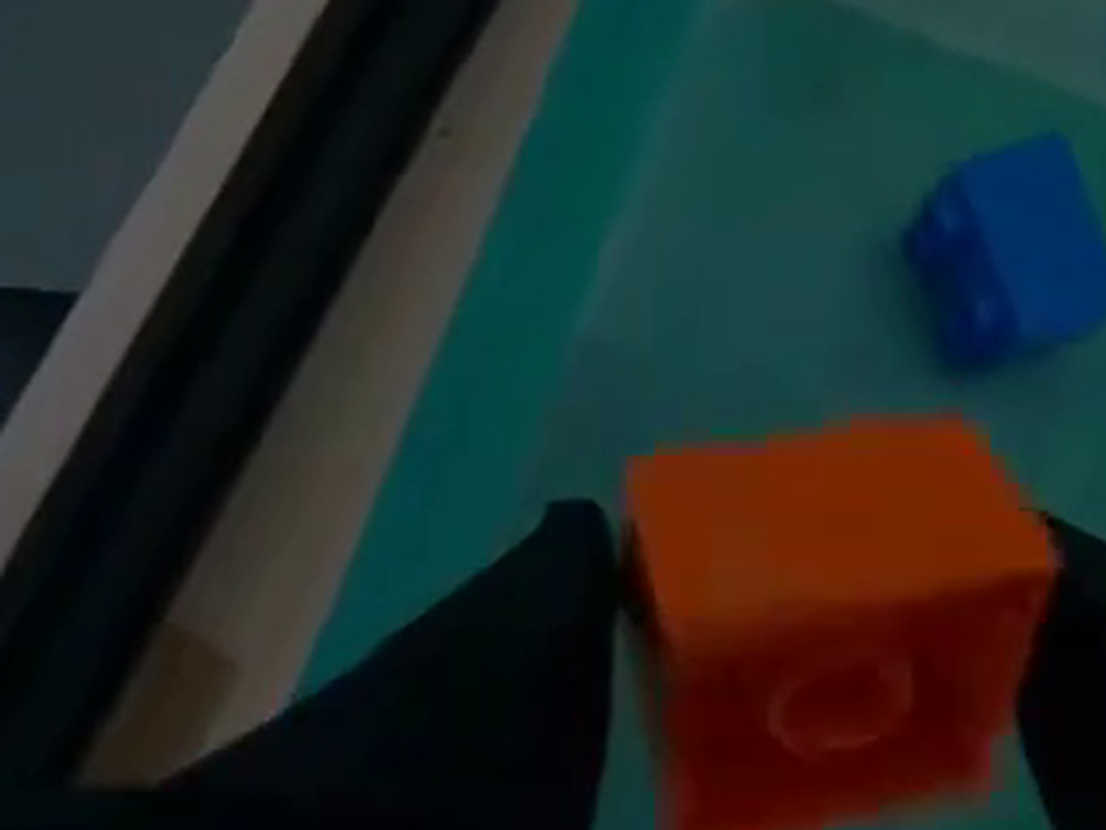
right or left: where does the small orange block seen at (838,618) have to go to get to the blue block seen at (1016,253)? right
Seen from the camera, does the blue block seen at (1016,253) appear closer or farther than the small orange block seen at (838,618)? farther
Does the blue block seen at (1016,253) stay within the width that fits between gripper fingers opened to 0.016 meters? True or false? False
On screen, must the small orange block seen at (838,618) move down or up to reach the blue block seen at (1016,253)? up
